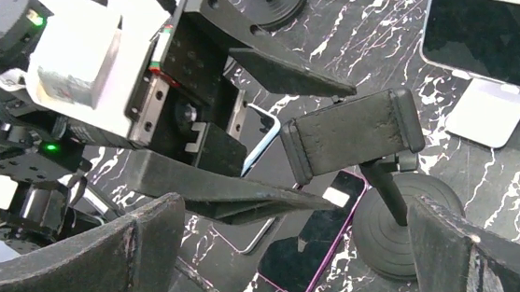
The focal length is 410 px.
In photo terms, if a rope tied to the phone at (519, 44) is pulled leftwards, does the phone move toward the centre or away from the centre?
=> toward the centre
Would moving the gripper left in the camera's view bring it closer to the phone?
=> no
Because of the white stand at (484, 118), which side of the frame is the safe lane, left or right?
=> left
